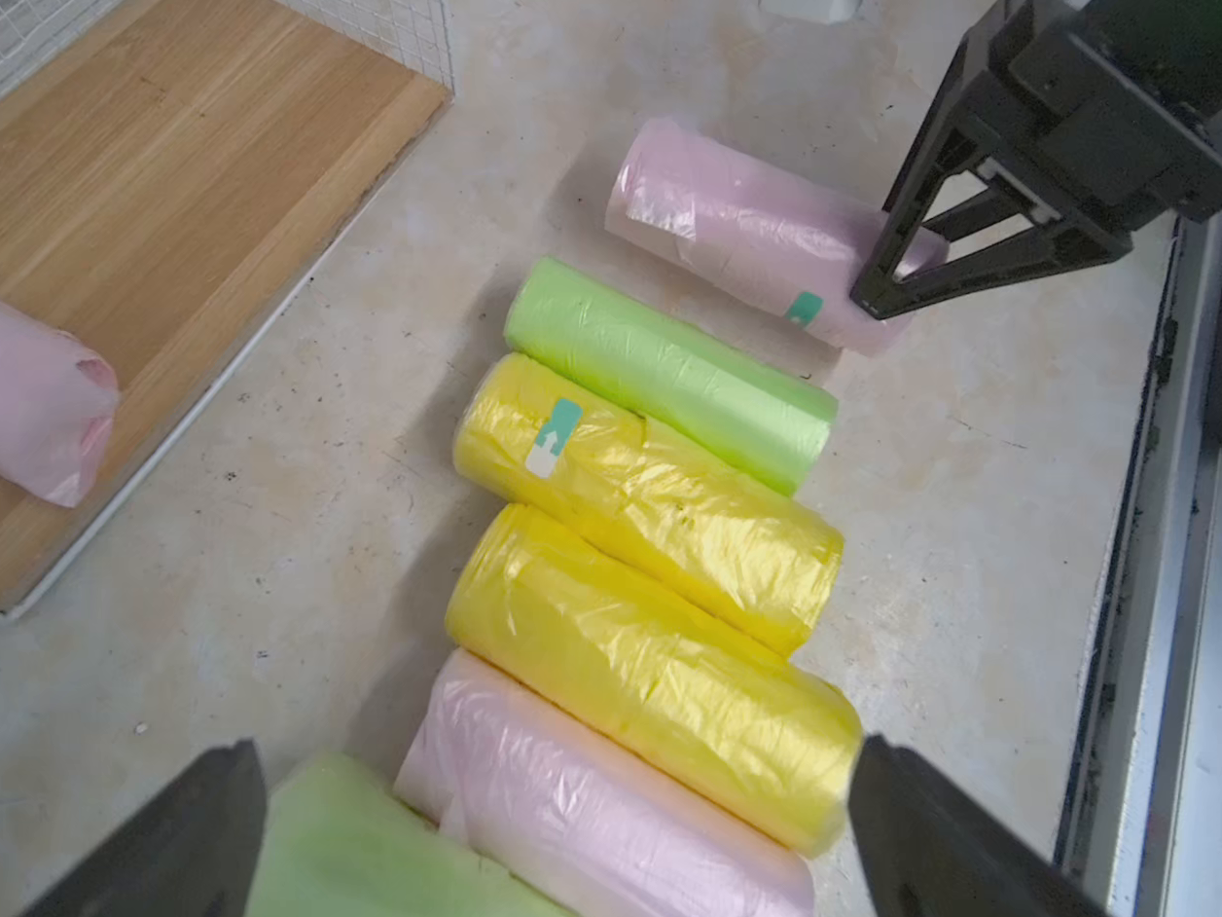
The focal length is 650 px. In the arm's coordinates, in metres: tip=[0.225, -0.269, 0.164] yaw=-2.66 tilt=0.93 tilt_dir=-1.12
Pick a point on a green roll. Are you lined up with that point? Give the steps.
Green roll: at (604, 340)
Where the gripper would land if lowered vertically: (527, 756)
Gap right in the image ≈ 0.028 m
Gap up in the image ≈ 0.130 m
Image right, in the arm's axes = (cos(yaw), sin(yaw)) = (cos(-2.66), sin(-2.66)) = (-0.886, -0.463)
Image up, in the arm's axes = (-sin(yaw), cos(yaw)) = (0.463, -0.886)
Move = gap right × image right + gap up × image up = 0.028 × (-0.886, -0.463) + 0.130 × (0.463, -0.886) = (0.035, -0.128) m
Target = tip + move = (0.225, -0.269) + (0.035, -0.128) = (0.260, -0.397) m
Distance to move = √(0.035² + (-0.128)²) = 0.133 m
Lined up (within 0.02 m)? 0.133 ≥ 0.02, so no
